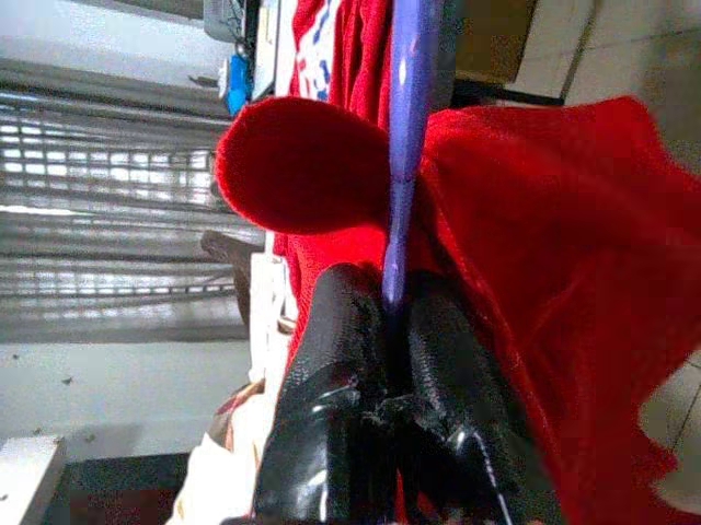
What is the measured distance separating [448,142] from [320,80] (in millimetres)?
357

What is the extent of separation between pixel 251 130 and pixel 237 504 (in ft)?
1.434

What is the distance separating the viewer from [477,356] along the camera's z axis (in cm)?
6.4

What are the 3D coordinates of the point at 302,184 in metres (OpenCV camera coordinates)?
(-0.010, -0.015, 0.087)

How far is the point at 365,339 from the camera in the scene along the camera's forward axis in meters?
0.065

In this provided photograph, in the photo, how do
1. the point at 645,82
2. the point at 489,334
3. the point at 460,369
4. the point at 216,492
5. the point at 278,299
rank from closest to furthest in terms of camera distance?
the point at 460,369, the point at 489,334, the point at 216,492, the point at 278,299, the point at 645,82

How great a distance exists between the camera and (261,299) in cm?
68.2

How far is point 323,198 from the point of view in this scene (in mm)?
91

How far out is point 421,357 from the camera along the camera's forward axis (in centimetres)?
6.5

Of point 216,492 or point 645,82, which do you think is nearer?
point 216,492

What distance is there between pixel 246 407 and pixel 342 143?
0.518m

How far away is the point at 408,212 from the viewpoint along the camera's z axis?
0.241 feet

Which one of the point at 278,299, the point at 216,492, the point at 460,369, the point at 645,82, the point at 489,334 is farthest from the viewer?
the point at 645,82

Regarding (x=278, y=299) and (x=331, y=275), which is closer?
(x=331, y=275)

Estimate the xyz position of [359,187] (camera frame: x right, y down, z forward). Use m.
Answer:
(0.002, -0.015, 0.092)

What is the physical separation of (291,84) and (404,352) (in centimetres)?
52.1

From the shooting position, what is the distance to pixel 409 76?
0.068 m

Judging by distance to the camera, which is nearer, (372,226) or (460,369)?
(460,369)

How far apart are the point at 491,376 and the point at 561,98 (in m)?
1.207

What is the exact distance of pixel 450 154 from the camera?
10.5 centimetres

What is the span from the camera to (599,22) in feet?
3.186

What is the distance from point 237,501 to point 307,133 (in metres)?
0.437

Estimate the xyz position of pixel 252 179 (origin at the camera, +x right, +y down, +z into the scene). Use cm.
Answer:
(-1.8, -1.5, 8.1)
